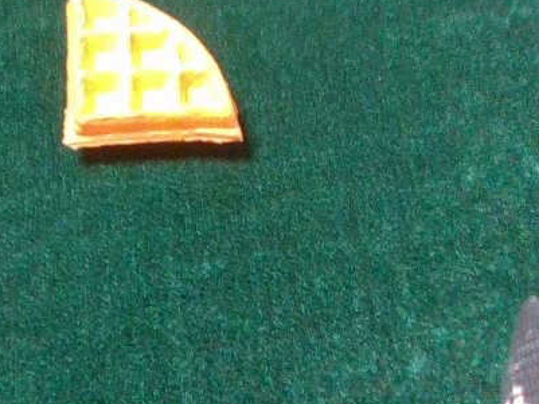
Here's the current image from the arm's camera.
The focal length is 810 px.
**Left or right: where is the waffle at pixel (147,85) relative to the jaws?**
Left, that's it.

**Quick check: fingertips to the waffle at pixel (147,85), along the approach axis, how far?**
About 273 millimeters, forward only.

